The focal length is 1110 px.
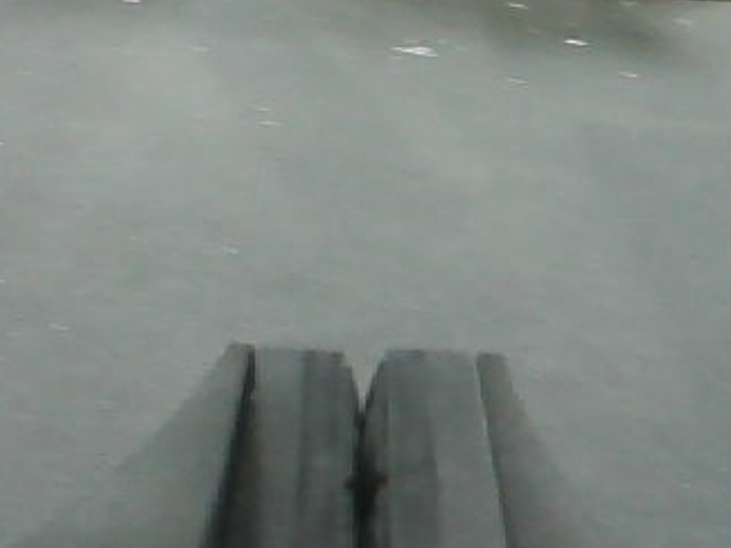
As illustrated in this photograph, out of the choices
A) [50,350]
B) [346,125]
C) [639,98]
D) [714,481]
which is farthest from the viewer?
[639,98]

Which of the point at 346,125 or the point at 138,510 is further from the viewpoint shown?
the point at 346,125

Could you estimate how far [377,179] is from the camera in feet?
1.820

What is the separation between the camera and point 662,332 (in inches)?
17.29

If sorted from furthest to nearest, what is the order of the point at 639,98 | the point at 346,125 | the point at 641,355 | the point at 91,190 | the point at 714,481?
the point at 639,98 > the point at 346,125 > the point at 91,190 > the point at 641,355 > the point at 714,481

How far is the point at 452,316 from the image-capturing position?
0.435 meters

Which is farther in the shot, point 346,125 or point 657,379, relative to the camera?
point 346,125

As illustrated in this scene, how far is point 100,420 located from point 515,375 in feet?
0.474

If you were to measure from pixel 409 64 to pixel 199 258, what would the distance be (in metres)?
0.331

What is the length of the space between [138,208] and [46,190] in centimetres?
4.6

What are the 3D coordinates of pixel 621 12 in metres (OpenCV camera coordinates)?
(0.214, -0.219, 0.925)

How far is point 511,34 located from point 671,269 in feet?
1.273

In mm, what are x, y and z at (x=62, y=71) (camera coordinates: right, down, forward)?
(-186, -124, 672)

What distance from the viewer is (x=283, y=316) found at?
42.2 centimetres

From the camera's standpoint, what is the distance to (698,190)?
577 mm

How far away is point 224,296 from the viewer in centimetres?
43.3

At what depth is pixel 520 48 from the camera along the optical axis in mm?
803

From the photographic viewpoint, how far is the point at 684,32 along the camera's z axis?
0.885m

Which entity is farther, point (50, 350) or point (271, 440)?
point (50, 350)

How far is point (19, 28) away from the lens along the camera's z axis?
749 millimetres

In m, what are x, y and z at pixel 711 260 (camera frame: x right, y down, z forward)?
(0.154, -0.006, 0.503)

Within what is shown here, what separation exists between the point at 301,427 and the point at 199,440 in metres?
0.010

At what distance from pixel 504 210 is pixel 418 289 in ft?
0.318
